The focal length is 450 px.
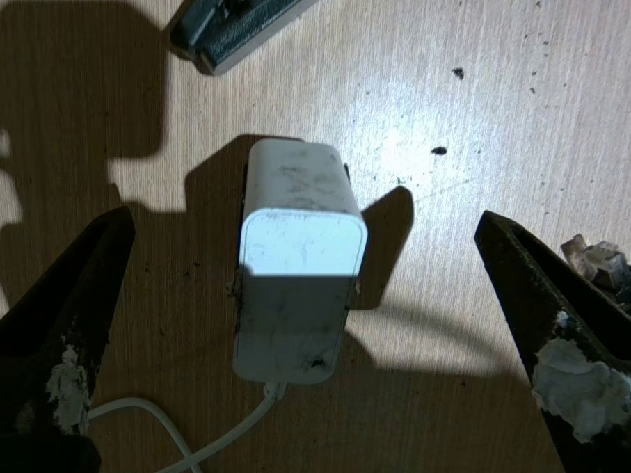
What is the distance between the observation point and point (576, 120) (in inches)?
6.32

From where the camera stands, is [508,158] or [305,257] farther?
[508,158]

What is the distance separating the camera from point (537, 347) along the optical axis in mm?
97

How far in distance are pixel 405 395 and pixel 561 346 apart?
10.1 centimetres

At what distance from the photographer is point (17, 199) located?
0.477 feet

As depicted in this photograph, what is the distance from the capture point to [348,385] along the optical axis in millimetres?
177

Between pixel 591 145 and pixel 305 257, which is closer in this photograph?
pixel 305 257

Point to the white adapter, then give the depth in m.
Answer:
[302, 264], 0.103 m

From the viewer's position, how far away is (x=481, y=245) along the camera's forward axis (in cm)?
12.3

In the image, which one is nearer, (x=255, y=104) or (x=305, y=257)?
(x=305, y=257)

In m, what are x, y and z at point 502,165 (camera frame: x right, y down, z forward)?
(0.063, -0.024, 0.161)

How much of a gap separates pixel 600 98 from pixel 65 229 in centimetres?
18.6

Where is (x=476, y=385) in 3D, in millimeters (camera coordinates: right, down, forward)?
(63, 58, 183)

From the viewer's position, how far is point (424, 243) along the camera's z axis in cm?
16.5

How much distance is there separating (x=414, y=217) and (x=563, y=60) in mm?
68

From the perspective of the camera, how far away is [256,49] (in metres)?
0.14

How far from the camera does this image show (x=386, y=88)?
15.0 cm

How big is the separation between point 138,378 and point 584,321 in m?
0.15
